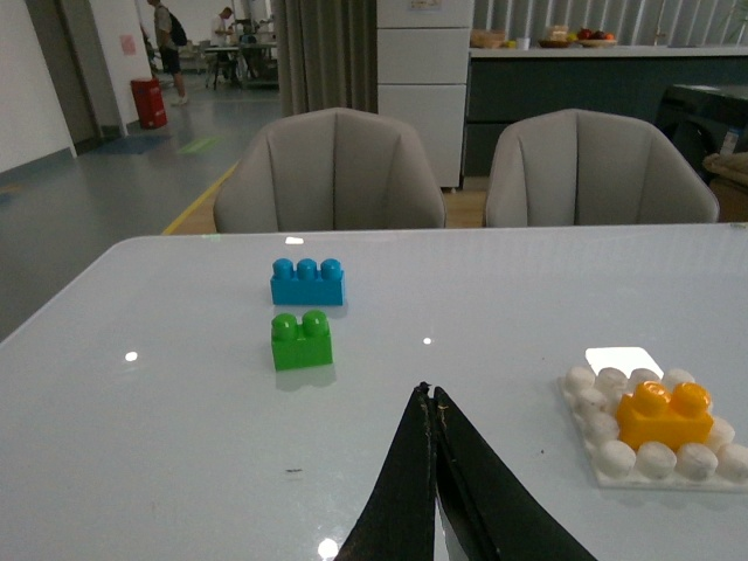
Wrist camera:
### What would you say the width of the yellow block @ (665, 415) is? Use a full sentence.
The yellow block @ (665, 415) is approximately 0.046 meters in width.

